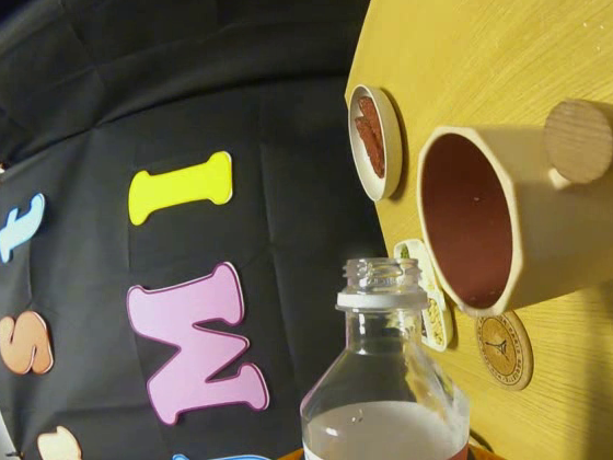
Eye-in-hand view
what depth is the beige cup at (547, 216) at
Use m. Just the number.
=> 0.110
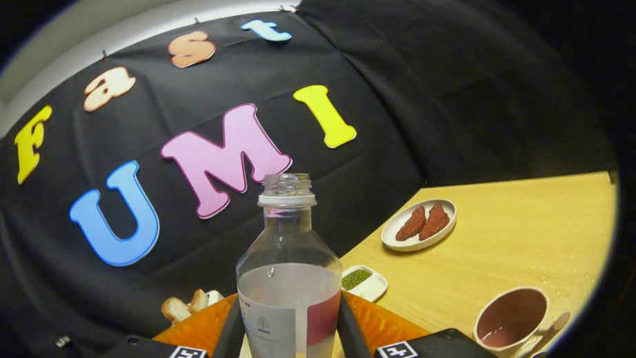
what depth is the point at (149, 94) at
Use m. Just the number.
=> 0.607
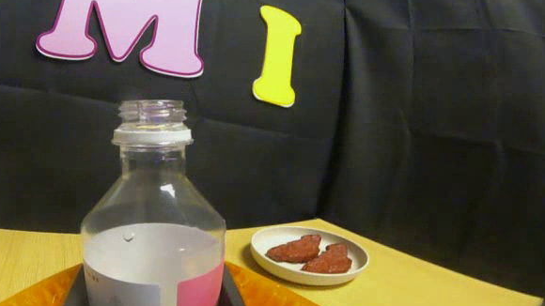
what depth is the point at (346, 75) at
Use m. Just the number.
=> 1.151
